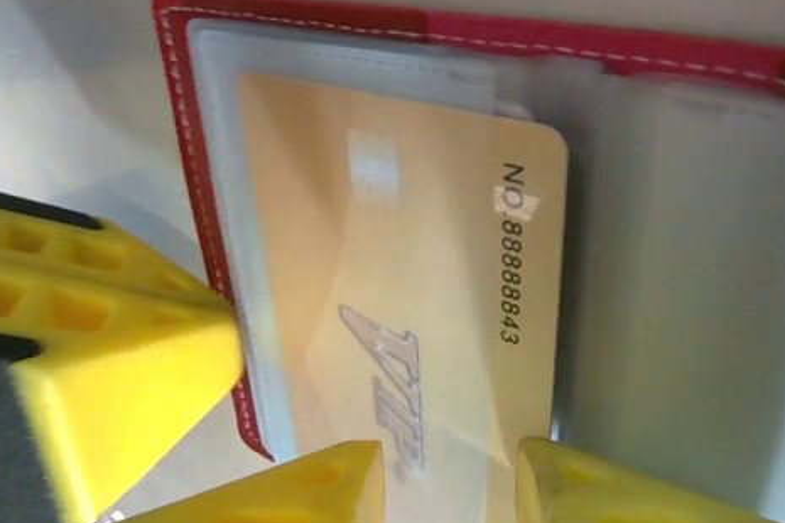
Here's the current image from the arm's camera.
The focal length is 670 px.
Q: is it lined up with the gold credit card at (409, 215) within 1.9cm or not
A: No.
